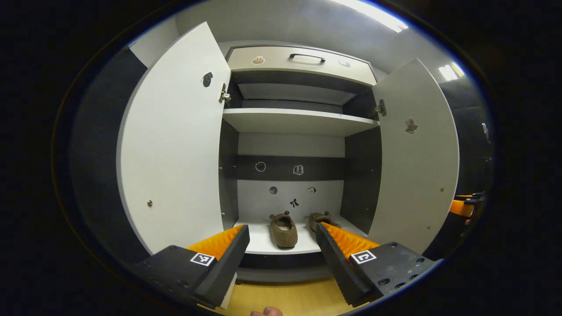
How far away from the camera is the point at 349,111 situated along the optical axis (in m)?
0.532

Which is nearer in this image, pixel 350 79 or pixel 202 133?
pixel 202 133

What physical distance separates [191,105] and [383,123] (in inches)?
18.65

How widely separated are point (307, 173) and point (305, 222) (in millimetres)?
247

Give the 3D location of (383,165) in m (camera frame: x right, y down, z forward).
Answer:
(0.301, 0.020, 0.333)

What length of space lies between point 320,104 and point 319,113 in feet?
1.051

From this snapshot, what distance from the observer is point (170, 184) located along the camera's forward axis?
141 millimetres

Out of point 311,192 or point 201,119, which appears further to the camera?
point 311,192

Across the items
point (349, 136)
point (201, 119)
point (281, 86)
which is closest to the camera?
point (201, 119)

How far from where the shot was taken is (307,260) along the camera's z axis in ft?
1.482

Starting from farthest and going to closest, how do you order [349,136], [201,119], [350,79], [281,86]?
[349,136] > [281,86] > [350,79] > [201,119]

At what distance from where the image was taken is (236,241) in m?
0.104

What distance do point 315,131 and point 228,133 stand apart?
328mm

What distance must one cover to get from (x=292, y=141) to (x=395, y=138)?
41.5 centimetres

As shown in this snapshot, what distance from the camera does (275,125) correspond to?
1.502 feet

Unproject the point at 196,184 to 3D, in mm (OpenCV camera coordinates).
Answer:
(-150, 50, 216)

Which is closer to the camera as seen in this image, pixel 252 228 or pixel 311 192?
pixel 252 228

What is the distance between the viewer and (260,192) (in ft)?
1.938

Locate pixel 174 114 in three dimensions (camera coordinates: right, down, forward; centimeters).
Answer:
(-14.3, -6.9, 14.0)

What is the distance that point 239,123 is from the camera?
1.399ft

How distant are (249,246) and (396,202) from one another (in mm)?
443

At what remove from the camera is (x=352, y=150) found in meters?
0.533

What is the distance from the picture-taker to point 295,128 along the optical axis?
49.4cm
